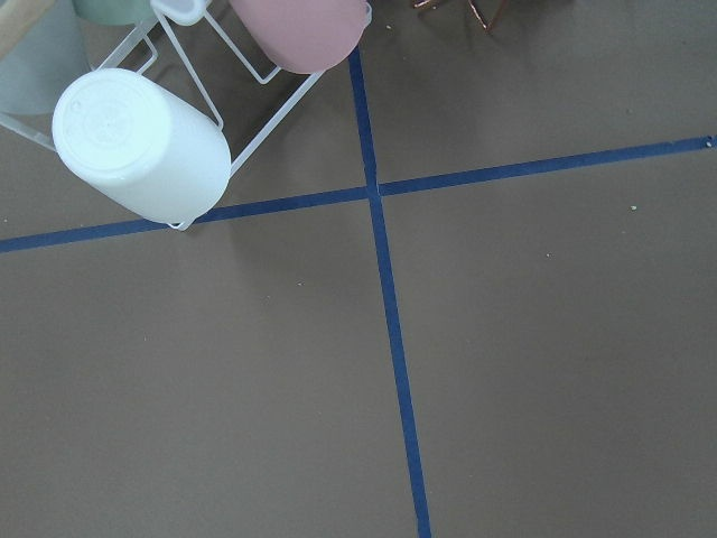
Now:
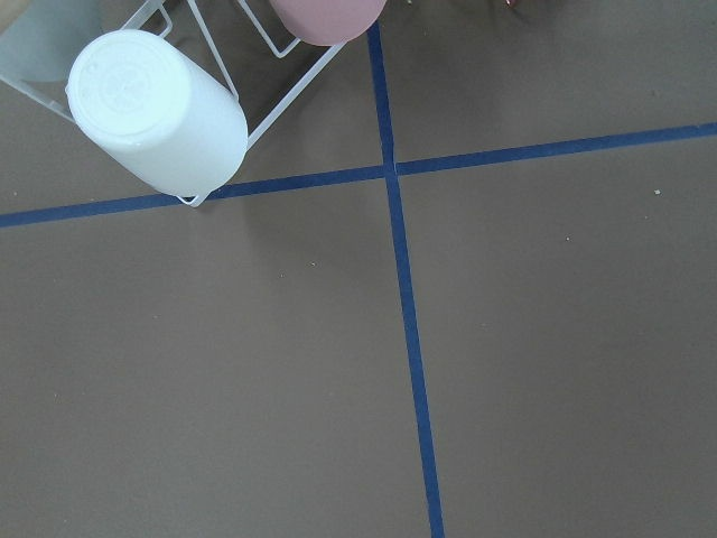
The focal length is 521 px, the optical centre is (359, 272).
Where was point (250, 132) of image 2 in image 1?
[233, 159]
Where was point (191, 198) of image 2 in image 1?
[177, 224]
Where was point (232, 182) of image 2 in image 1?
[218, 206]
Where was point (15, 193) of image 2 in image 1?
[5, 220]
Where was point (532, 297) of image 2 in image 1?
[515, 313]
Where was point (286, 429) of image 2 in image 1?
[275, 448]
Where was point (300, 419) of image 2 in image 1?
[289, 438]
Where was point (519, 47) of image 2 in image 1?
[496, 69]
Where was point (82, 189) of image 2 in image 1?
[71, 216]
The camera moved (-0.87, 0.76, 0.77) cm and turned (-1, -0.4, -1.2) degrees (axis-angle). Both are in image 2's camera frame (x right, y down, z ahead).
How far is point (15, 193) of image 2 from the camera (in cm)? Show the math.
Match in image 1: (5, 220)
Lens distortion: small
Corrected for the turn = (5, 220) rotated by (1, 0.4, 1.2) degrees = (11, 204)
Parallax in y = 204 - 193 = 11 px
Pixels from centre = 204 - 272 = -68 px
Depth = (focal length * move down - pixels from centre * move ahead) / parallax = (521 * 0.76 - (-68) * 0.77) / 11 = (395.96 - (-52.36)) / 11 = 448.32 / 11 = 40.8 cm
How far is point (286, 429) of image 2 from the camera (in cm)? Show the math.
Match in image 1: (275, 448)
Lens distortion: small
Corrected for the turn = (275, 448) rotated by (1, 0.4, 1.2) degrees = (276, 436)
Parallax in x = 276 - 286 = -10 px
Pixels from centre = 276 - 359 = -83 px
Depth = (focal length * move right - pixels from centre * move ahead) / parallax = (521 * (-0.87) - (-83) * 0.77) / (-10) = (-453.27 - (-63.91)) / (-10) = -389.36 / (-10) = 38.9 cm
